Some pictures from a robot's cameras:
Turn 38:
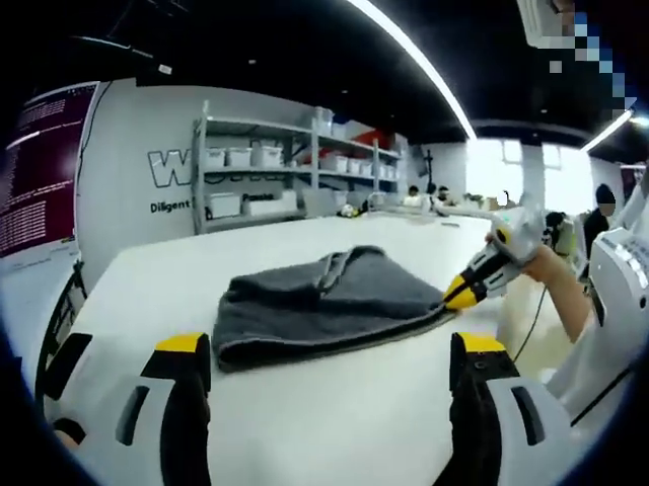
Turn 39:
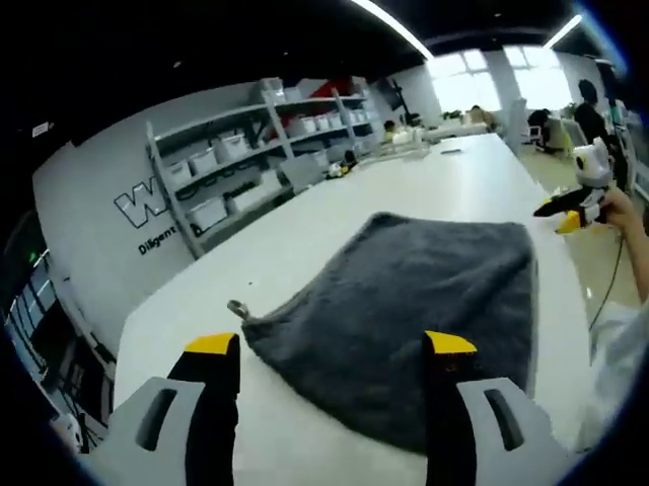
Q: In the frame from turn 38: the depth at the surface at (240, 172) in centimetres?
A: 263 centimetres.
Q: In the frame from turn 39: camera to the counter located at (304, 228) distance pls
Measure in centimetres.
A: 67 centimetres.
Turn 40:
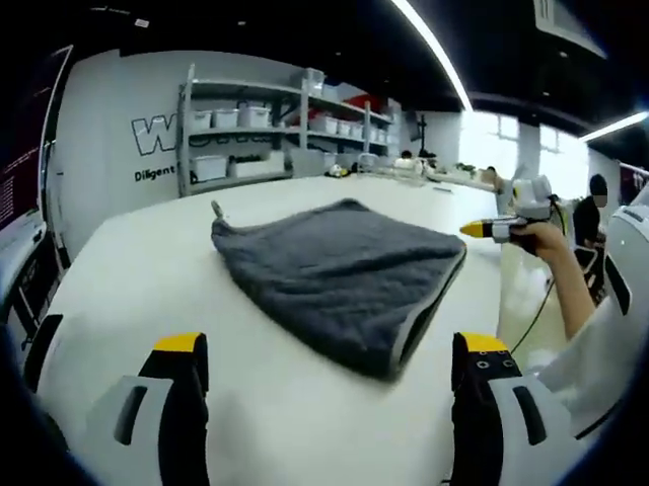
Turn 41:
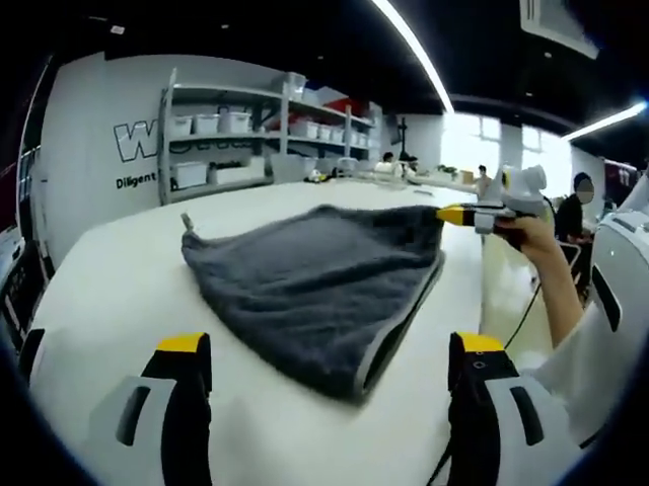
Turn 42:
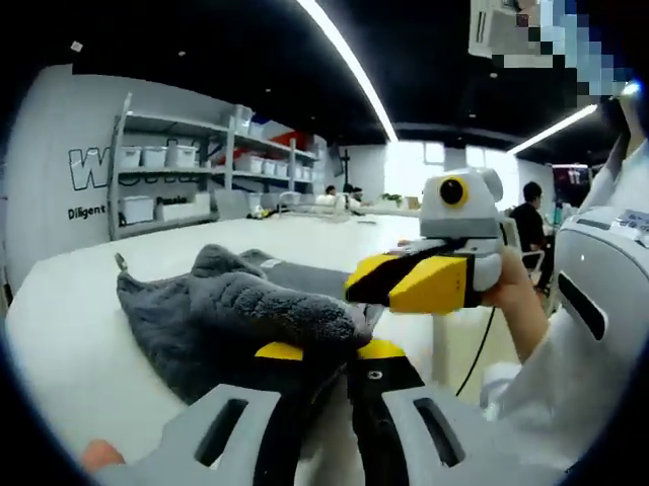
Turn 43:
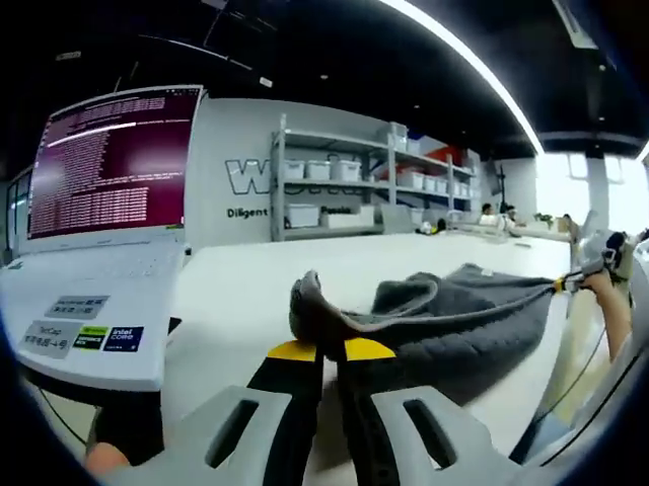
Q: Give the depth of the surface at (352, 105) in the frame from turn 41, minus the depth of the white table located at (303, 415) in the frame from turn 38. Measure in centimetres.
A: 436 centimetres.
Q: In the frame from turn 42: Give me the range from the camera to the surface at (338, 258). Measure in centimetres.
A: 53 centimetres.
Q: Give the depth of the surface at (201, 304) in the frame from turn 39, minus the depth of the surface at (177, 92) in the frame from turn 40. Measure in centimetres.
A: -116 centimetres.
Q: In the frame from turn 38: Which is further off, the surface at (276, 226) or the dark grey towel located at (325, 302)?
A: The surface at (276, 226).
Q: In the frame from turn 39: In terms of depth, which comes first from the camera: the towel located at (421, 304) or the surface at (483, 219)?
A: The towel located at (421, 304).
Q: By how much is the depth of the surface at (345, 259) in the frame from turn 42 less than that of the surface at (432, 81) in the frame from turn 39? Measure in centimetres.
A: 351 centimetres.
